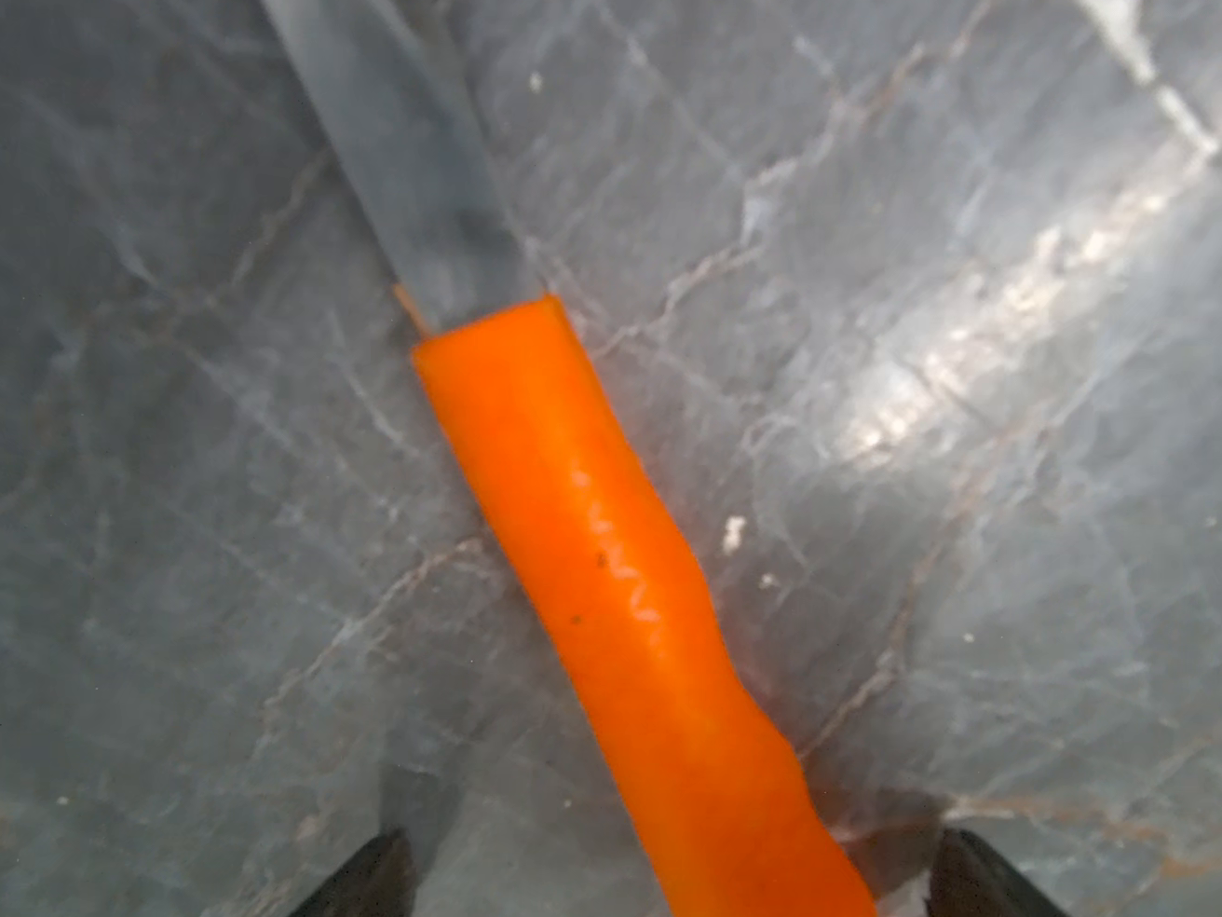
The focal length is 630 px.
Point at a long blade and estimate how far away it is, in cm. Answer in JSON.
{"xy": [350, 11], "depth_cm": 5.5}
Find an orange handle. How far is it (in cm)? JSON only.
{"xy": [766, 893], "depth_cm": 7.6}
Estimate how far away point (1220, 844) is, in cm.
10.0
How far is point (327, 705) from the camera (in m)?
0.084
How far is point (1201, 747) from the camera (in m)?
0.092
